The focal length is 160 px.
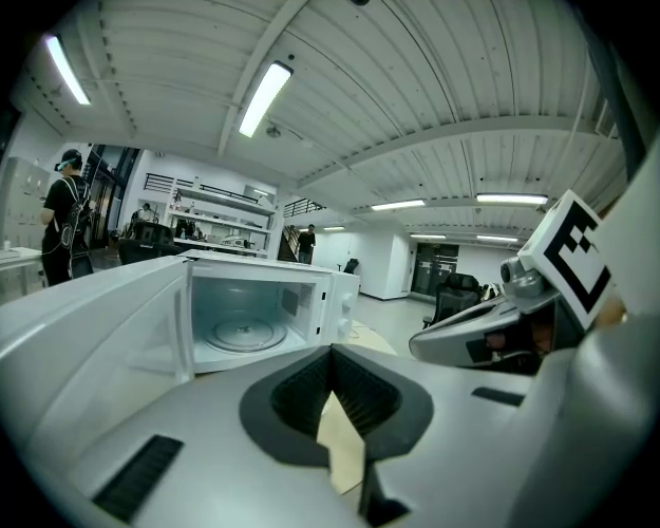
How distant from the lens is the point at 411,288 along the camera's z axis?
5364mm

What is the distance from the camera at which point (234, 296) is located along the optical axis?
51.7 centimetres

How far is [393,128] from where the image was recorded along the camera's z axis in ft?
5.516

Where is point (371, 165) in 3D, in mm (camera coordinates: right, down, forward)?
(756, -1817, 2622)

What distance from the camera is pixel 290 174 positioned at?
3.440m

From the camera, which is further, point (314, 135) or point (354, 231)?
point (354, 231)

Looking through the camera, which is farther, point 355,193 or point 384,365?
point 355,193

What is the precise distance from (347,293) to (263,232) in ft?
10.541

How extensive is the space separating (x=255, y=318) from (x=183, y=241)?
113.43 inches

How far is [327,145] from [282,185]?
162.5 cm

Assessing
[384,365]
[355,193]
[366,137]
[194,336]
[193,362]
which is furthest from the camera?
[355,193]

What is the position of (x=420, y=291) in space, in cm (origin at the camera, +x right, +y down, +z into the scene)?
(317.8, 97.9, 512.2)

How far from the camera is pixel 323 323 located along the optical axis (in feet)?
1.474

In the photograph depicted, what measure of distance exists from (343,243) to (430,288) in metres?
3.519

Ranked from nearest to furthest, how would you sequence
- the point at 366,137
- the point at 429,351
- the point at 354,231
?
1. the point at 429,351
2. the point at 366,137
3. the point at 354,231

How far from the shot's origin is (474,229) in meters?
3.852

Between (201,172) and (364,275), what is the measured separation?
665.4cm

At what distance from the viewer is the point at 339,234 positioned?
20.189ft

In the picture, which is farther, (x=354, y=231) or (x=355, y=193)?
(x=354, y=231)

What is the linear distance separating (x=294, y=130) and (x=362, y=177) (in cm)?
168.7

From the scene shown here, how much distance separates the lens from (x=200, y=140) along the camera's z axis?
2.051m

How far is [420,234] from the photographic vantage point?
190.95 inches

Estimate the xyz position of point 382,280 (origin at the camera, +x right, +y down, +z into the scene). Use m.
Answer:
(1.749, 0.543, 5.136)
